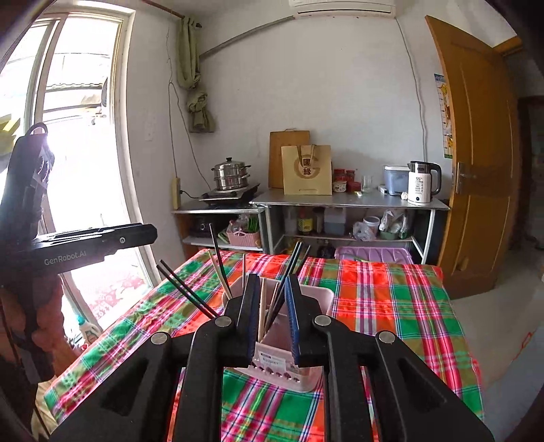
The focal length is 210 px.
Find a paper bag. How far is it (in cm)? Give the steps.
Pixel: (306, 165)
Edge pixels: (283, 171), (331, 169)
Size in pixels = √((331 - 283)² + (171 - 169)²) = 48 px
Physical size ≈ 30.5 cm
Depth = focal length · physical size / size in pixels = 210 · 30.5 / 48 = 133.4 cm
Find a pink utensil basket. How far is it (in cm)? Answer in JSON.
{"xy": [274, 367], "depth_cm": 24.3}
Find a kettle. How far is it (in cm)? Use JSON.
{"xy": [420, 178], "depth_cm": 88.3}
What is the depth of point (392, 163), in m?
1.28
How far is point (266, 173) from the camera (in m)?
1.64
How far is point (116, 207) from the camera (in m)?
1.23
